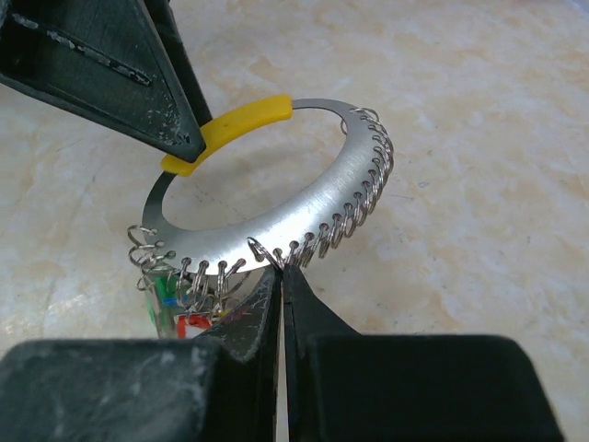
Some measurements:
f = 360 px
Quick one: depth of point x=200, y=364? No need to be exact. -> about 3 centimetres
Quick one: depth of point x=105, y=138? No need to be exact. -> about 29 centimetres
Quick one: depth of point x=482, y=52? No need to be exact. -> about 41 centimetres
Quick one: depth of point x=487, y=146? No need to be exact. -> about 33 centimetres
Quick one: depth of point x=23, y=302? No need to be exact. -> about 22 centimetres
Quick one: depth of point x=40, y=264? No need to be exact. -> about 23 centimetres
